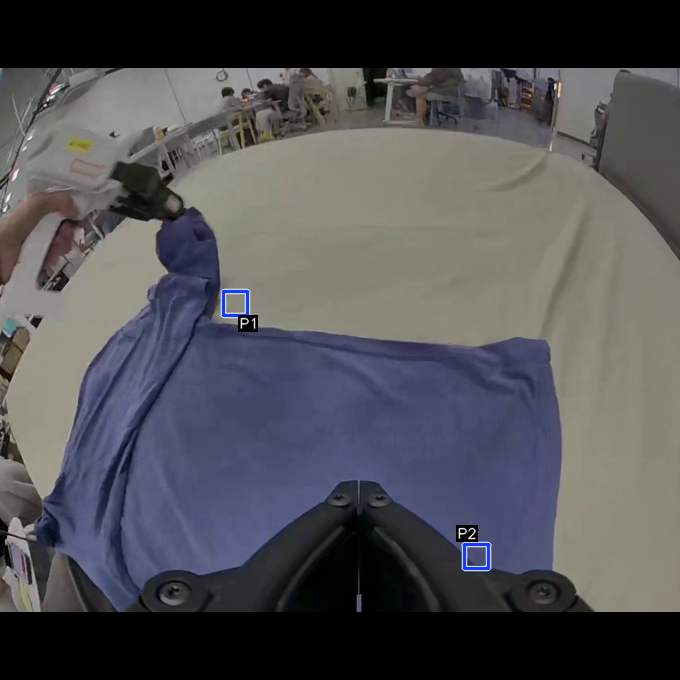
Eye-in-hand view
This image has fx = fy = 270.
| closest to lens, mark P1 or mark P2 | mark P2 |
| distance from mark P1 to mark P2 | 14.0 inches |
